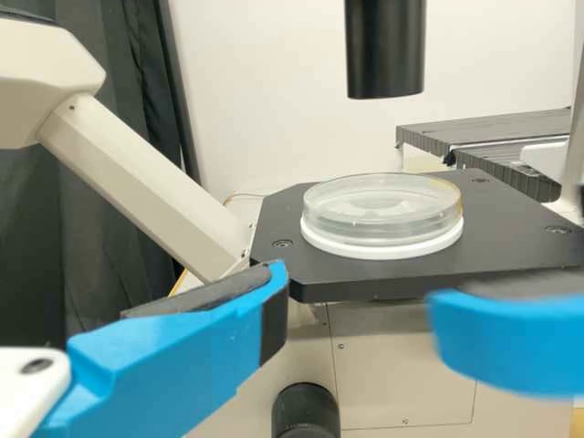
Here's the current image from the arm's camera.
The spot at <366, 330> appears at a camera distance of 24cm.
